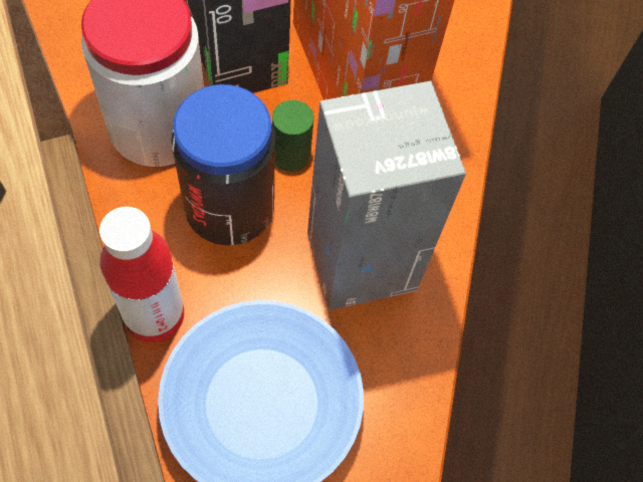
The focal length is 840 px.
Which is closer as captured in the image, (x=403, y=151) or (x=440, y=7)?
(x=403, y=151)

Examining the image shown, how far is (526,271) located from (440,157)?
95.7cm

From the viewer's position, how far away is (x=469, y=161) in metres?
0.721

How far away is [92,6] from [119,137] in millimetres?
111

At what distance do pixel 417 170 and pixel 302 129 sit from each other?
0.181 metres

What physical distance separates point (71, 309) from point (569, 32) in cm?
148.8

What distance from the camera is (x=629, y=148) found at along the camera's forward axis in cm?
133.3

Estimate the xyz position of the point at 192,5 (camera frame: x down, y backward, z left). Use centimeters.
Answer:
(-19.8, -70.2, 10.8)

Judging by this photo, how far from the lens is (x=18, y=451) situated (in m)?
0.325

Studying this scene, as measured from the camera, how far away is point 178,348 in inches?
23.94

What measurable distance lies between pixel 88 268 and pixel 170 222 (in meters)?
0.076

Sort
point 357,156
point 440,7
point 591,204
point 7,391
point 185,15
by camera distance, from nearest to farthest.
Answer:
point 7,391 → point 357,156 → point 440,7 → point 185,15 → point 591,204

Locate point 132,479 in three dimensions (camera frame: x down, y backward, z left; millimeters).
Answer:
(164, -574, 130)

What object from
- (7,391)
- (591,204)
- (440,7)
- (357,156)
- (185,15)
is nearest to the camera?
(7,391)

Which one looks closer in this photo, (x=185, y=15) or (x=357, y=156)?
(x=357, y=156)

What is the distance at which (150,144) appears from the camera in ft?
2.173

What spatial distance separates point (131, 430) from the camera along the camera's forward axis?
58.9 centimetres

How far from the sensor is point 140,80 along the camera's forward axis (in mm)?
592

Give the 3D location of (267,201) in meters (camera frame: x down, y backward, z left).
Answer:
(-0.030, -0.638, 0.041)

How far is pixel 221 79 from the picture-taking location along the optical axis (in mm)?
704

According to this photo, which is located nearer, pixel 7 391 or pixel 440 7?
pixel 7 391

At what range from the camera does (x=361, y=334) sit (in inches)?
25.44

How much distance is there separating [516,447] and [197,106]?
900mm
